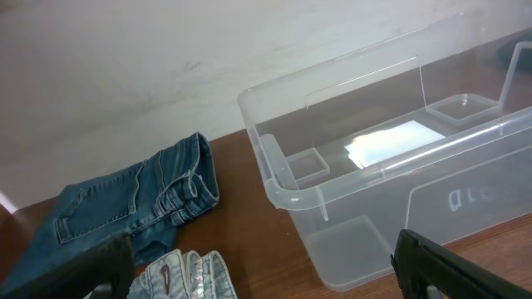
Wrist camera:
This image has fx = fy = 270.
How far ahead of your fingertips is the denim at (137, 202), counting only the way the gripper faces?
Something like 0.259 meters.
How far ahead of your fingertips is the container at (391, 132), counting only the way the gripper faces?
Something like 0.335 meters.
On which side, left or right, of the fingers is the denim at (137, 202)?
Left, that's it.
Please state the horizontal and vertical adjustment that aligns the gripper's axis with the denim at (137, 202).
The alignment correction needed for the denim at (137, 202) in the gripper frame is 0.196 meters to the left and 0.177 meters down.
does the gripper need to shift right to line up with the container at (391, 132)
Yes
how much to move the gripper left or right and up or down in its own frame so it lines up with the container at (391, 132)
It's 0.201 meters to the right and 0.094 meters down.
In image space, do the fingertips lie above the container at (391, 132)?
No.
